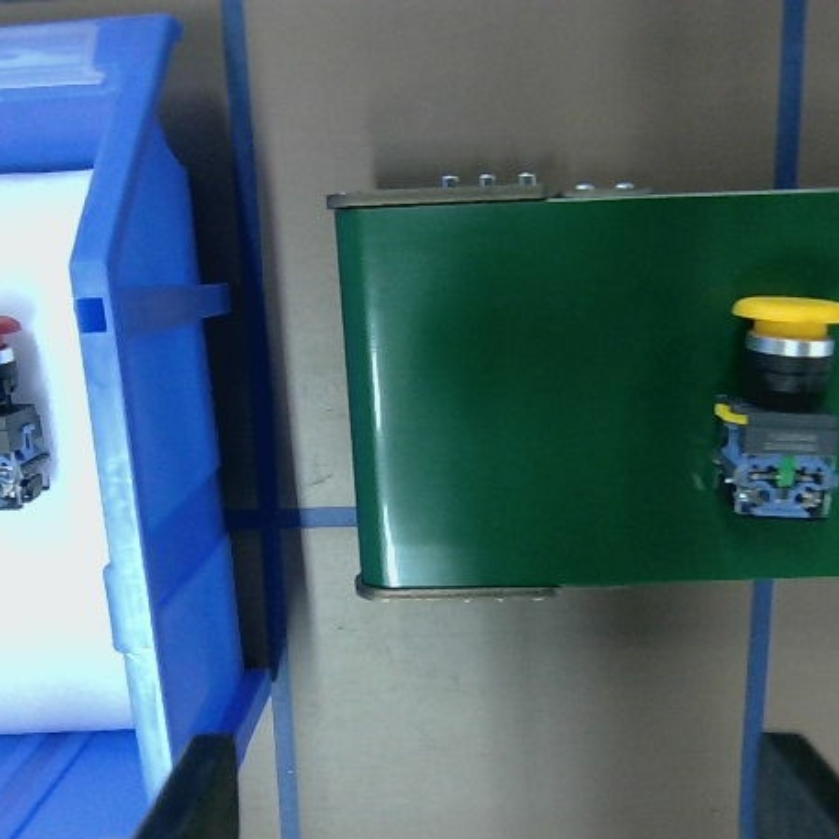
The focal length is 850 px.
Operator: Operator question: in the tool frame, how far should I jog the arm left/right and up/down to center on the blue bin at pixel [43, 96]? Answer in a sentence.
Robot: It's 15.9 cm left and 16.7 cm up.
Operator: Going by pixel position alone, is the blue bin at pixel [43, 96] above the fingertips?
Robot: Yes.
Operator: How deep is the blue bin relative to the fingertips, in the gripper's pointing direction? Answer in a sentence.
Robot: It's 17.0 cm.
